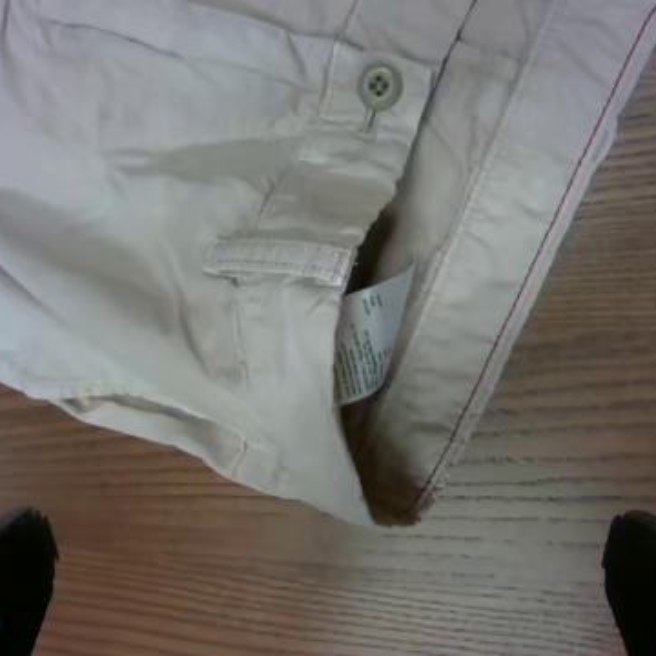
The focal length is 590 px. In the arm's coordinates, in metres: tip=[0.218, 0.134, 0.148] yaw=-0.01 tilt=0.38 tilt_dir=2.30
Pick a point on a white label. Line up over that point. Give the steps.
White label: pixel (372, 307)
Spot straight below the gripper: (429, 354)
Offset right in the image ≈ -0.015 m
Offset up in the image ≈ 0.025 m
Image right, in the arm's axes = (cos(yaw), sin(yaw)) = (cos(-0.01), sin(-0.01)) = (1.000, -0.010)
Image up, in the arm's axes = (-sin(yaw), cos(yaw)) = (0.010, 1.000)
Move = offset right × image right + offset up × image up = -0.015 × (1.000, -0.010) + 0.025 × (0.010, 1.000) = (-0.015, 0.025) m
Target = tip + move = (0.218, 0.134) + (-0.015, 0.025) = (0.203, 0.159) m
Length of the move = √((-0.015)² + 0.025²) = 0.029 m
Lined up already (within 0.02 m)? 0.029 ≥ 0.02, so no
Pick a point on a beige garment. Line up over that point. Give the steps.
Beige garment: pixel (75, 183)
Spot straight below the gripper: (429, 354)
Offset right in the image ≈ -0.172 m
Offset up in the image ≈ 0.074 m
Image right, in the arm's axes = (cos(yaw), sin(yaw)) = (cos(-0.01), sin(-0.01)) = (1.000, -0.010)
Image up, in the arm's axes = (-sin(yaw), cos(yaw)) = (0.010, 1.000)
Move = offset right × image right + offset up × image up = -0.172 × (1.000, -0.010) + 0.074 × (0.010, 1.000) = (-0.171, 0.076) m
Target = tip + move = (0.218, 0.134) + (-0.171, 0.076) = (0.047, 0.210) m
Length of the move = √((-0.171)² + 0.076²) = 0.187 m
Lined up already (within 0.02 m)? 0.187 ≥ 0.02, so no
